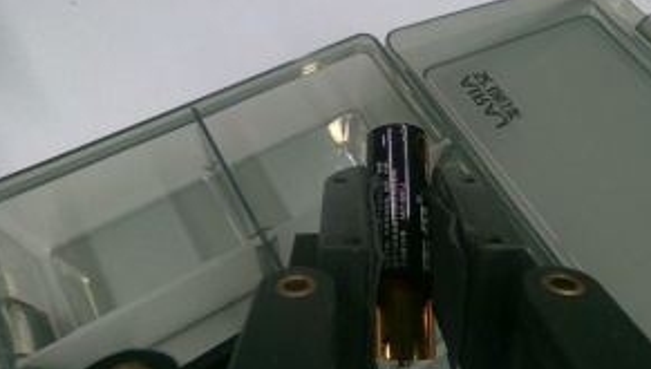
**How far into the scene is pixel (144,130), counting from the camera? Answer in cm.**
In camera coordinates, pixel (144,130) has a depth of 14.7 cm.

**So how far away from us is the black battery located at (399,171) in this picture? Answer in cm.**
Along the camera's viewing axis, the black battery located at (399,171) is 10.4 cm out.

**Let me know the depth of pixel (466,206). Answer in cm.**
Pixel (466,206) has a depth from the camera of 8.5 cm.

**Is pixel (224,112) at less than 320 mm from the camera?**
Yes

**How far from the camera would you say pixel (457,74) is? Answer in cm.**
The camera is separated from pixel (457,74) by 20.5 cm.

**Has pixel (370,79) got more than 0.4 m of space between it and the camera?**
No

